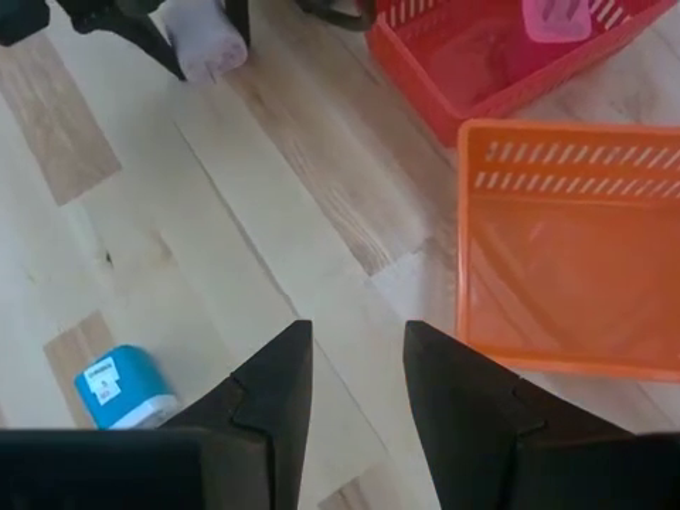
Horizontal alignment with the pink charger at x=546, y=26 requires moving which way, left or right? right
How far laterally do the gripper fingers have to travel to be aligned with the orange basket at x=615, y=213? right: 156 millimeters
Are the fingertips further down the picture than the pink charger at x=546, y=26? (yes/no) yes
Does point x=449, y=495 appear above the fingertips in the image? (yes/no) no
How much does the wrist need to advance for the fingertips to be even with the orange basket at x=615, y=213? roughly 152 millimeters
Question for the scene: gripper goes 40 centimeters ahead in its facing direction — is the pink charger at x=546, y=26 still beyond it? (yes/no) no
